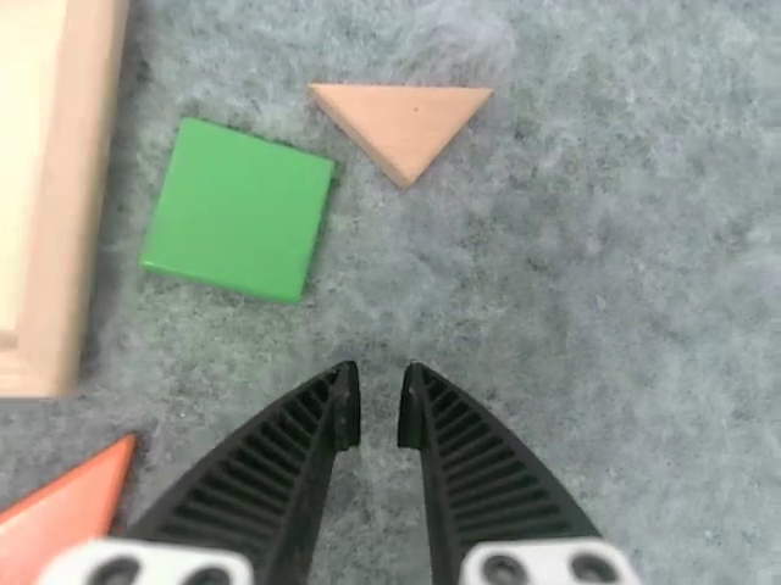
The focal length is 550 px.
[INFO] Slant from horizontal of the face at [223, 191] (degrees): 1 degree
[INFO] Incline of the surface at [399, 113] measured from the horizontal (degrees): 1 degree
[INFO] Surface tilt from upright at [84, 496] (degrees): 86 degrees
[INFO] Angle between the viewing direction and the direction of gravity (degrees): 14 degrees
